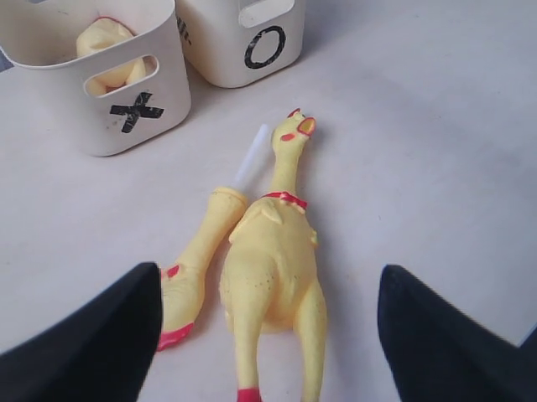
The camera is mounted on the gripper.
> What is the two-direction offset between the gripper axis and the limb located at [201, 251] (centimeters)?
The sideways and vertical offset from the gripper's axis to the limb located at [201, 251] is 6.4 cm left and 12.8 cm down.
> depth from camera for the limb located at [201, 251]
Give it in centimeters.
The limb located at [201, 251] is at a depth of 39.4 cm.
